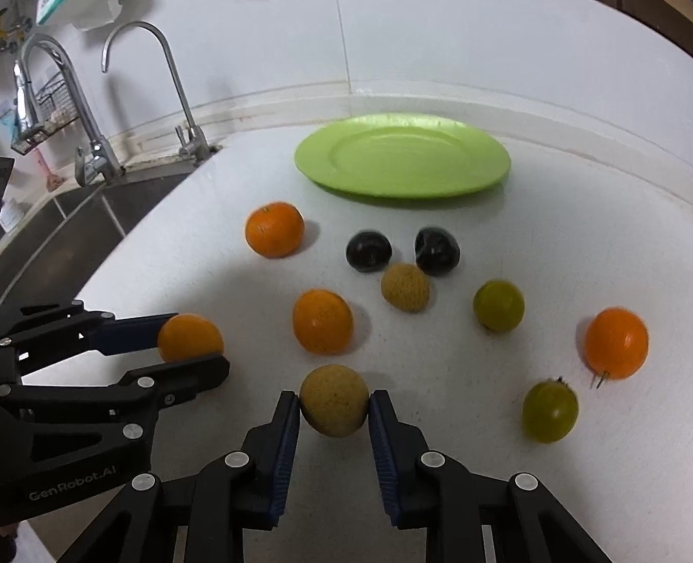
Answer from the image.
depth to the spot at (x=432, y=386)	14.2 cm
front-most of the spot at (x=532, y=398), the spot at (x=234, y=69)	the spot at (x=532, y=398)
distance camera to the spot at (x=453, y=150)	30.9 cm
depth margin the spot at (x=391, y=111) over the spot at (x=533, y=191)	13.1 cm
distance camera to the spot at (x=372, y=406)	10.2 cm
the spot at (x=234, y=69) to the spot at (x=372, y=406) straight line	51.7 cm
